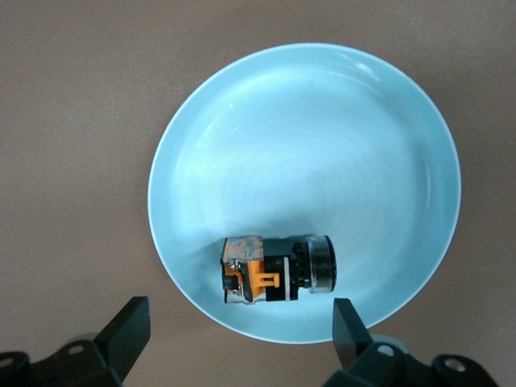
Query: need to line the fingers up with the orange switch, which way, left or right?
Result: right
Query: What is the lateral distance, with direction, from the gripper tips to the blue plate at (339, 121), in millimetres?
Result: right 58 mm
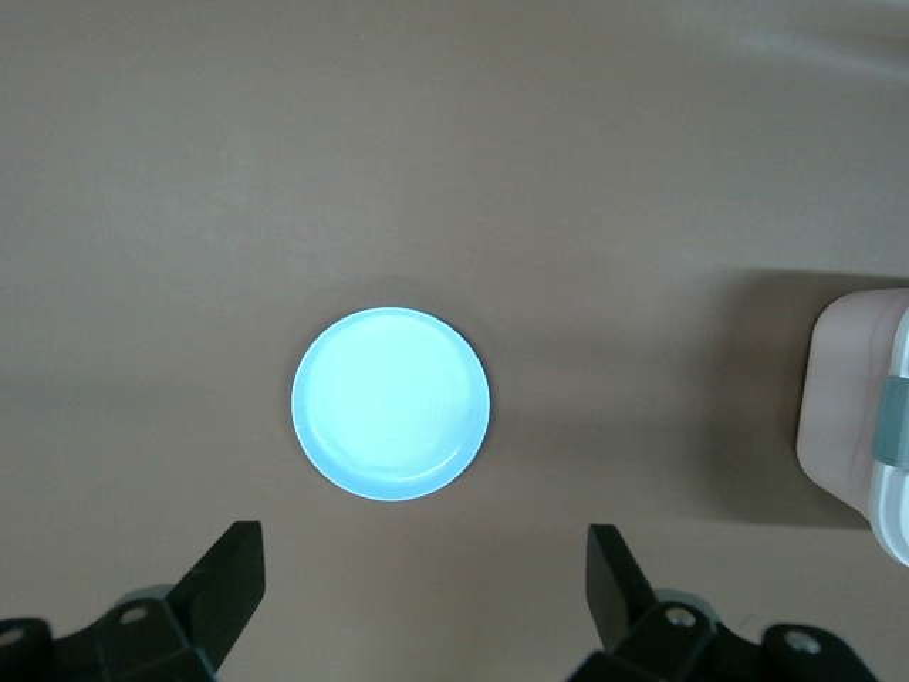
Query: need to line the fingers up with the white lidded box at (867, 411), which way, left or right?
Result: right
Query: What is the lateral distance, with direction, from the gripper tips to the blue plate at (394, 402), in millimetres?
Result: left 53 mm
